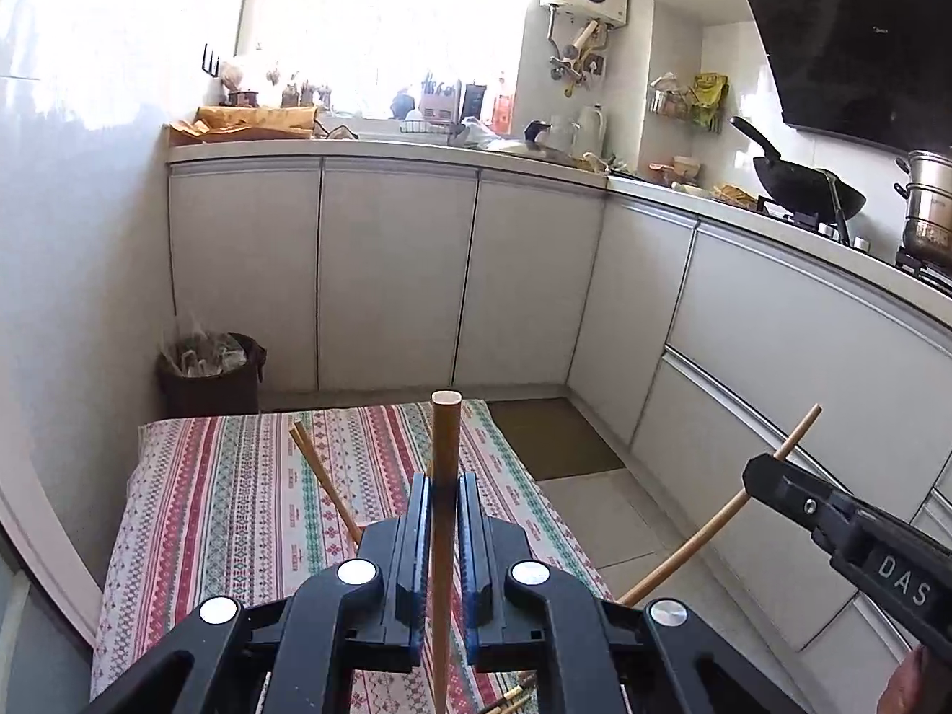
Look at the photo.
The real width of the white cabinets is roughly 39.6 cm.
The striped tablecloth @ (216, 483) sits 56.0 cm from the camera.
The camera is separated from the brown chopstick by 11.3 cm.
The distance from the camera to the wok comes out to 68.6 cm.
Between the brown mat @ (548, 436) and the dark waste bin, the one that comes first in depth is the dark waste bin.
